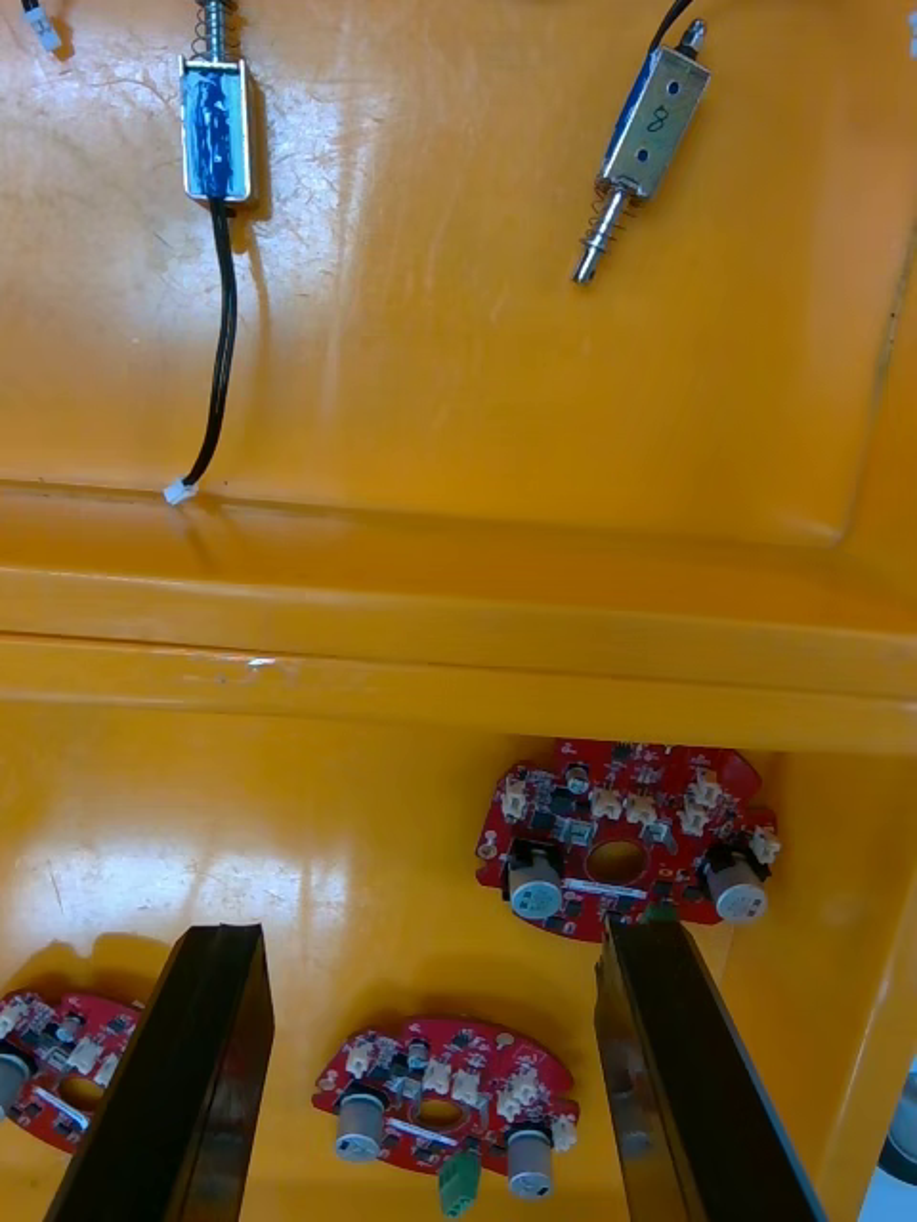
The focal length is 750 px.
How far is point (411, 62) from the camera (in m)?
0.184
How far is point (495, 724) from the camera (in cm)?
16.5
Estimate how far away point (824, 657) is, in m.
0.162
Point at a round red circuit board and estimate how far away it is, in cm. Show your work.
Position in the image: (415, 1066)
Opposite edges: (314, 1095), (564, 1095)
Span in the image = 564 - 314 = 250 px
True span ≈ 9.0 cm
Depth = focal length * true span / span in the image = 750 * 9.0 / 250 = 27.0 cm
